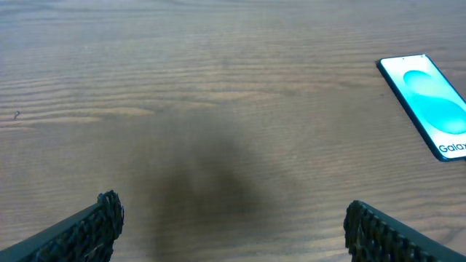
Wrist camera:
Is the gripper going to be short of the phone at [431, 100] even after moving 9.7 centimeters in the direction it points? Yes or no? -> yes
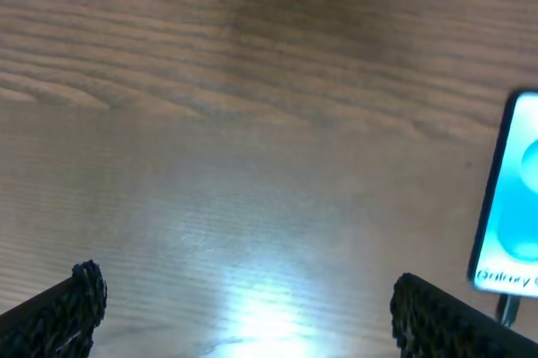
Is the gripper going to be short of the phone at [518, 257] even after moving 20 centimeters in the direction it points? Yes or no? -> no
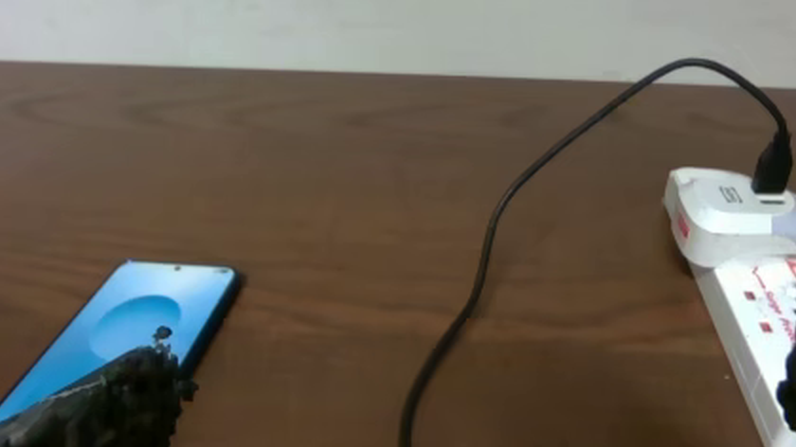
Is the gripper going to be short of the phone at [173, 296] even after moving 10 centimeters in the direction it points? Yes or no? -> yes
